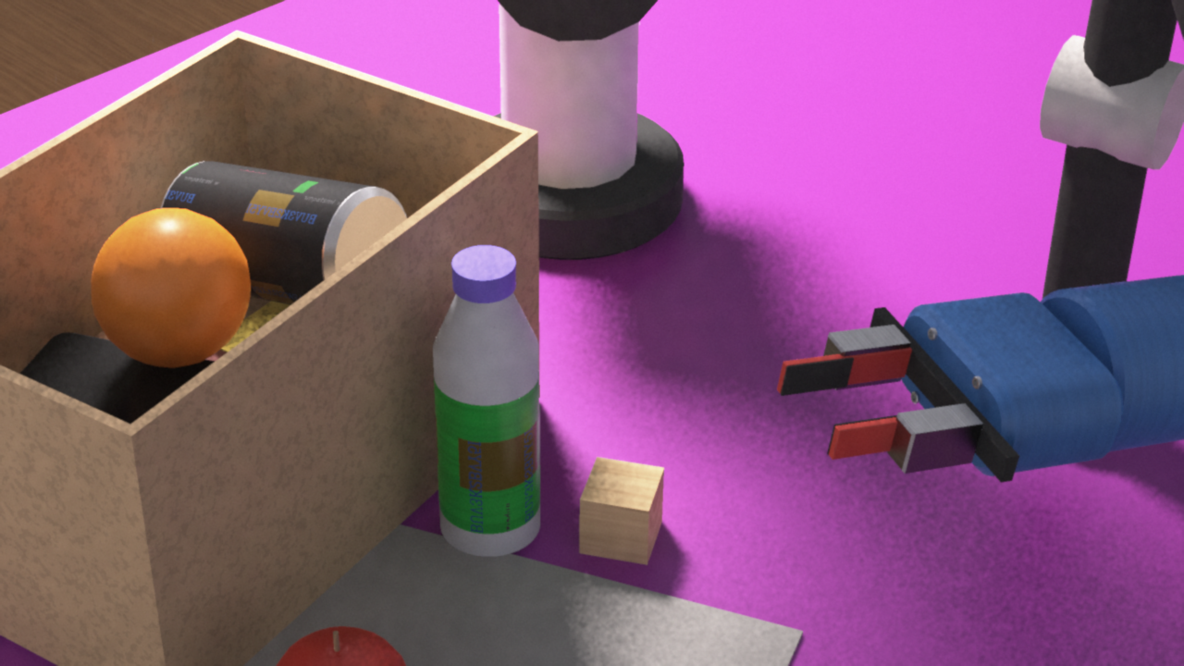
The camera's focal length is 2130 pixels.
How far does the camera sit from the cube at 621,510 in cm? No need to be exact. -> It's roughly 106 cm from the lens.
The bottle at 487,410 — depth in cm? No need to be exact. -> It's roughly 102 cm from the lens.
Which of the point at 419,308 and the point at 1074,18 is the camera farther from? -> My answer is the point at 1074,18.
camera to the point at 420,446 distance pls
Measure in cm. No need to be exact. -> That's 109 cm.
